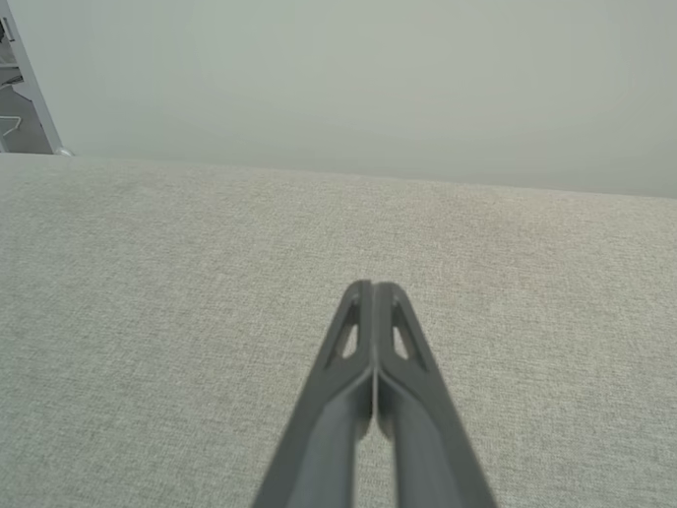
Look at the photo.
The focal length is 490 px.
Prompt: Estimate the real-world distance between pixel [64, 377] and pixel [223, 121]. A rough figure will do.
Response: I get 0.50 metres.

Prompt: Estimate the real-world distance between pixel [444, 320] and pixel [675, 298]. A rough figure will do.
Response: I get 0.15 metres.

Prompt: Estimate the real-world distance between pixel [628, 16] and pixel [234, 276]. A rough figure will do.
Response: I get 0.47 metres.

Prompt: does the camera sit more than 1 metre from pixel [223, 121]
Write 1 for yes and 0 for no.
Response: 0

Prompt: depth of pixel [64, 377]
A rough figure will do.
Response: Its depth is about 0.25 metres.

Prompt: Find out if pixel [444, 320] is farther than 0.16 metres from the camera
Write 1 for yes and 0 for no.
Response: 1

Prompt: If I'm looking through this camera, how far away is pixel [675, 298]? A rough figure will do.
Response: Roughly 0.28 metres.

